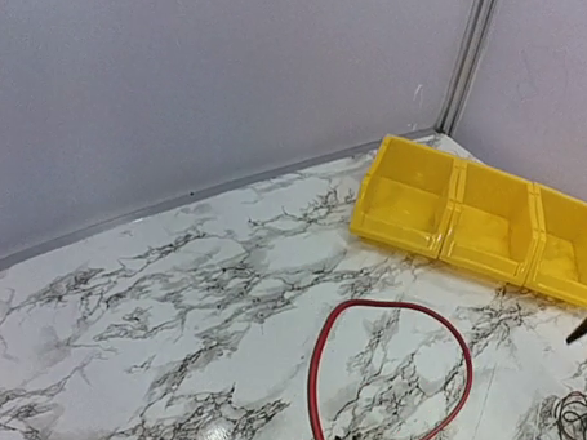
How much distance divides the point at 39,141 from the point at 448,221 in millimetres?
510

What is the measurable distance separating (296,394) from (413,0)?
0.601 m

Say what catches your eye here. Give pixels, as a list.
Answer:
- single red cable (470, 367)

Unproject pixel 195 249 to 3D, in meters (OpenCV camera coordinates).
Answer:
(-0.124, 0.037, 0.541)

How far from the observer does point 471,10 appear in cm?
70.2

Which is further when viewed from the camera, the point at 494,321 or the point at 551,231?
the point at 551,231

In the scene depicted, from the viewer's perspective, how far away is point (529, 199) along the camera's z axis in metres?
0.557

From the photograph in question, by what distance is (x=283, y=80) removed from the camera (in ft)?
1.974

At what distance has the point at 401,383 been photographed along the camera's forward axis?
16.59 inches

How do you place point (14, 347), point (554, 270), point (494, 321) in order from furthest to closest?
point (554, 270)
point (494, 321)
point (14, 347)

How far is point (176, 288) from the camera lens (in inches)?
19.42

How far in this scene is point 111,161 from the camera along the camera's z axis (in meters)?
0.533

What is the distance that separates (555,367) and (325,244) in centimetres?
33.3

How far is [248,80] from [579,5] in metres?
0.547

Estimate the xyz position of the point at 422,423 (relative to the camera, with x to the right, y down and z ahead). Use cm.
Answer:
(12.5, 20.3, 38.7)

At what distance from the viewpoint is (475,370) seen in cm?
43.3

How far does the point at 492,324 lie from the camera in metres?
0.484

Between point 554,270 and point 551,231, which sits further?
point 551,231
